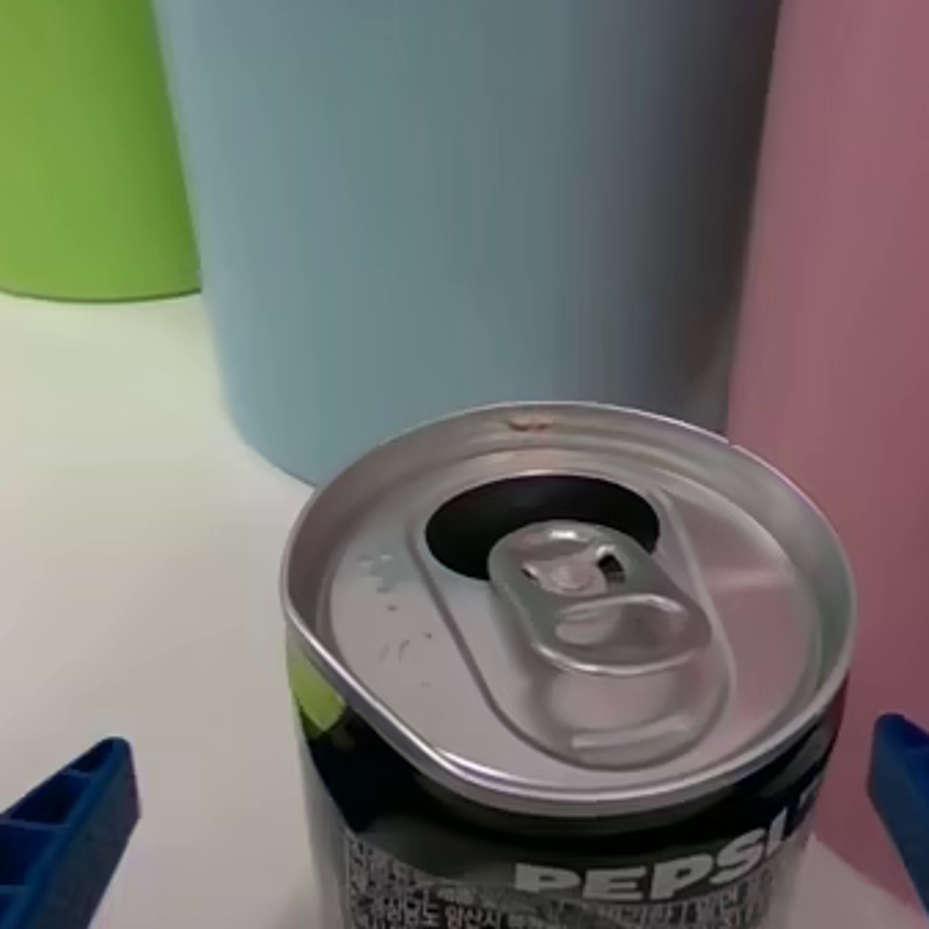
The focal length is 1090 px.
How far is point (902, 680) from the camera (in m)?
0.166
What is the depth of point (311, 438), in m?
0.266
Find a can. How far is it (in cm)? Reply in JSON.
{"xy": [564, 754], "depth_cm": 8.4}
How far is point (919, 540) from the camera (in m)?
0.153
